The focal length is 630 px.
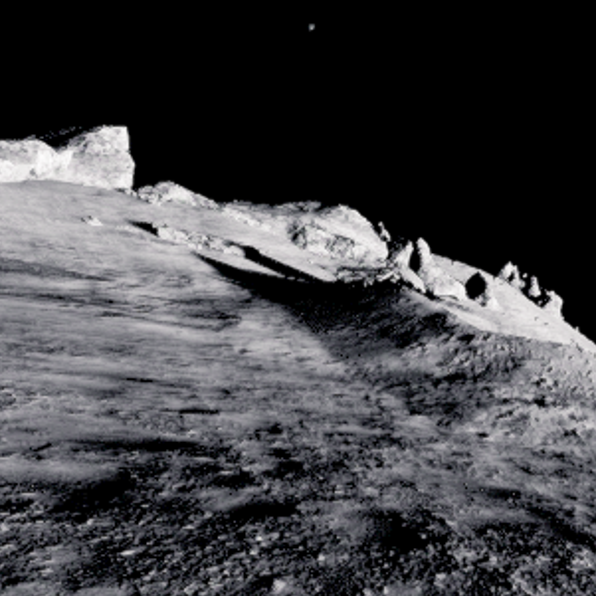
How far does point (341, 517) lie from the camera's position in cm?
472

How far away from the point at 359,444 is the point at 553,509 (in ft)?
9.28

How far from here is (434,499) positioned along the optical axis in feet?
19.6

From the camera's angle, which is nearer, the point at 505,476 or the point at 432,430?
the point at 505,476

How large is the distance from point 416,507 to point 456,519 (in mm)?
379

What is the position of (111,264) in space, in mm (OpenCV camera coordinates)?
(-7774, -1233, 29479)

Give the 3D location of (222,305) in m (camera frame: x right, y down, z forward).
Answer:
(-2.71, 0.47, 25.47)

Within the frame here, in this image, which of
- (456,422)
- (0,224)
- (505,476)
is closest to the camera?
(505,476)

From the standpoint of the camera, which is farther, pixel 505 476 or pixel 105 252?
pixel 105 252

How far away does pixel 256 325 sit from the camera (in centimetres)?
2206

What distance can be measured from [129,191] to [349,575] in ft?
159

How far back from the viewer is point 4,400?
688 cm

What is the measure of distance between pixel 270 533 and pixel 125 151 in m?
53.8

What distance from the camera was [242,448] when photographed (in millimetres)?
6904

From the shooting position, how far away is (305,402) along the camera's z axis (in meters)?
11.7

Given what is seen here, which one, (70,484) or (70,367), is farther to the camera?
(70,367)

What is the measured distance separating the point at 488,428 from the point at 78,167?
4495 cm

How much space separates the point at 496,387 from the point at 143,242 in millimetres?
23677

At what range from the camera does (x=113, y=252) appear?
104ft

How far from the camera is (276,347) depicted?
727 inches

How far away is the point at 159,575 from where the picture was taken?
3228 mm

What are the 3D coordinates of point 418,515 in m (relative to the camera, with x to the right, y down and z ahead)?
(1.04, 1.86, 5.12)

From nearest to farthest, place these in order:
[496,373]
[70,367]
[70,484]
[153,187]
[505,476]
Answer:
[70,484], [505,476], [70,367], [496,373], [153,187]
